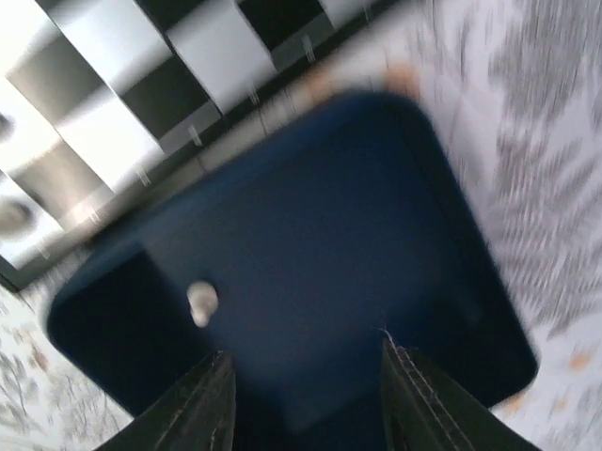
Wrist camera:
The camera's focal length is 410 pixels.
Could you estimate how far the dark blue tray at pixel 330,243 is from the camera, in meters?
0.232 meters
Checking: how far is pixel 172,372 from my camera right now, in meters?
0.243 meters
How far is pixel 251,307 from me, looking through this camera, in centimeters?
24.1 centimeters
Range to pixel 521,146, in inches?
8.9 inches
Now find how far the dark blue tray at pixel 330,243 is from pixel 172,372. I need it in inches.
4.9 inches
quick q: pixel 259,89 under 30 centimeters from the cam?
Yes
